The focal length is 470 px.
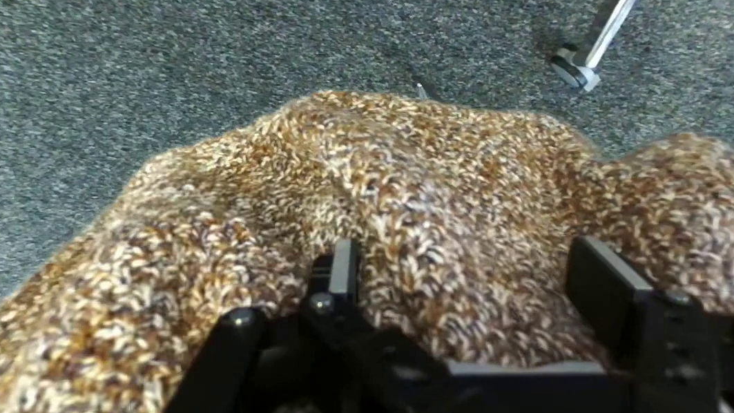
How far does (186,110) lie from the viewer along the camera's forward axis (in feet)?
2.716

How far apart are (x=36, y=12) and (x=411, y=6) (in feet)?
1.981

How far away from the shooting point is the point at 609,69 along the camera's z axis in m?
0.838

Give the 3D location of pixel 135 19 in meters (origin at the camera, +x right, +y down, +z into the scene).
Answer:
(-0.376, -0.305, 0.769)

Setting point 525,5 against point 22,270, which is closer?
point 525,5

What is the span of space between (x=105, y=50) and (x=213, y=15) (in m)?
0.190

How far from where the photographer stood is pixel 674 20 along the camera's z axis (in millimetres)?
812

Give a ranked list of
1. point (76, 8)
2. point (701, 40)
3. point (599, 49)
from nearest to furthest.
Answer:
point (599, 49)
point (76, 8)
point (701, 40)

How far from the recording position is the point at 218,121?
838 mm

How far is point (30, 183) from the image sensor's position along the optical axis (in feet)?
2.829

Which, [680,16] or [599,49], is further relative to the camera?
[680,16]

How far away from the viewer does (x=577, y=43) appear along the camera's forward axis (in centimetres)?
81.7

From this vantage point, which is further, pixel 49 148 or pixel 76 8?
pixel 49 148

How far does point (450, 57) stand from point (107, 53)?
1.895ft

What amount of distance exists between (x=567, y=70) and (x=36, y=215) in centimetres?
98.5

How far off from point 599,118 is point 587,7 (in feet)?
0.654

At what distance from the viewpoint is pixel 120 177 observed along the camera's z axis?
86.6 centimetres

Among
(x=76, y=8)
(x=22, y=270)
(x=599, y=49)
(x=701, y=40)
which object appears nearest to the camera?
(x=599, y=49)

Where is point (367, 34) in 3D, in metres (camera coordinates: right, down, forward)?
(0.000, -0.290, 0.795)

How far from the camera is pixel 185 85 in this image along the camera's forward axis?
0.813 m

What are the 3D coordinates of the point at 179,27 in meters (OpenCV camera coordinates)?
(-0.308, -0.294, 0.776)

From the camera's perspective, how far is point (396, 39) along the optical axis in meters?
0.800

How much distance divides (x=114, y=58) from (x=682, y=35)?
0.977 m
